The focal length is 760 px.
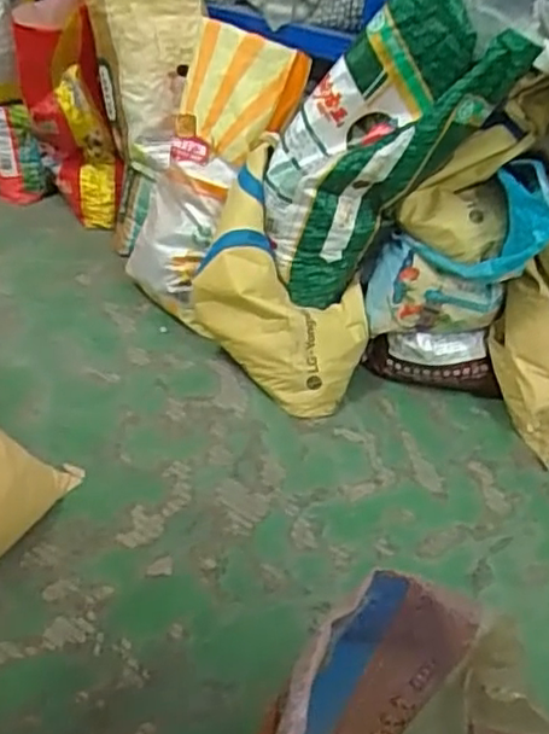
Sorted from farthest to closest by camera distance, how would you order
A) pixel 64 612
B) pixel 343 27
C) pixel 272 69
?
pixel 343 27
pixel 272 69
pixel 64 612

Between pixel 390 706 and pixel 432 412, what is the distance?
0.881 meters

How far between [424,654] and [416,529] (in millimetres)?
715

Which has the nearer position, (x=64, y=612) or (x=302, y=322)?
(x=64, y=612)

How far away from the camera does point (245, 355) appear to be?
1.557 meters

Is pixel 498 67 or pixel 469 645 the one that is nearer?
pixel 469 645

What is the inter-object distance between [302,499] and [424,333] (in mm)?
427

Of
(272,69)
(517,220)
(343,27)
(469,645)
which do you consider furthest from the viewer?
(343,27)

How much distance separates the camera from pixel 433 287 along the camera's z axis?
1.467 meters

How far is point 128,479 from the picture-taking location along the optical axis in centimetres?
135.7

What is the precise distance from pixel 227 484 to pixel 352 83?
2.449ft

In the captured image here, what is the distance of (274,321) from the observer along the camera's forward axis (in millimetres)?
1523

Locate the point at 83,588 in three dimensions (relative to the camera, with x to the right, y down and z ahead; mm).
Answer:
(-296, 345, 1190)

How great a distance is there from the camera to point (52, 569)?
121.2cm

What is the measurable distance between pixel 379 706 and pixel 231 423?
0.808 metres

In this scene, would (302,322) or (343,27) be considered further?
(343,27)

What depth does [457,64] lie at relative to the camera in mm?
1346

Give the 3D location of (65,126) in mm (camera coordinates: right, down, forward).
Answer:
(-535, -617, 1986)

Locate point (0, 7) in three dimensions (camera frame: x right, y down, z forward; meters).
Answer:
(-0.704, -0.923, 2.003)

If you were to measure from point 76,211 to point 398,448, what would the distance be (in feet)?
4.079

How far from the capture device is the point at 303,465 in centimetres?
142.6

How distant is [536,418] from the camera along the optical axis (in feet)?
4.817

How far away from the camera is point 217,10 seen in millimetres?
1840
